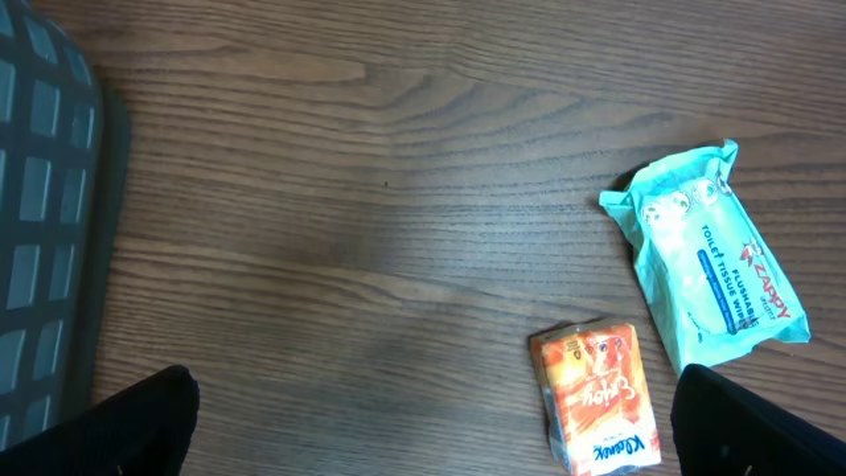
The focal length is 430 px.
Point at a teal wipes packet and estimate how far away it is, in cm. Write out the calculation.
Position in the image: (715, 284)
Endpoints: (662, 158), (742, 354)
Size in pixels = √((742 - 662)² + (354 - 158)²) = 212 px
Real size ≈ 11.5 cm
Distance = focal length · real size / size in pixels = 430 · 11.5 / 212 = 23.3 cm
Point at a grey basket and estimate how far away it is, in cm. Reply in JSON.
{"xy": [50, 98], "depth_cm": 17.9}
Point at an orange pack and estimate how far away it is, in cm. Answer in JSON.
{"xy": [588, 365], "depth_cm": 22.3}
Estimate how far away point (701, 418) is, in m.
0.082
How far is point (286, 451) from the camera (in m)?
0.249
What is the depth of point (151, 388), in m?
0.077
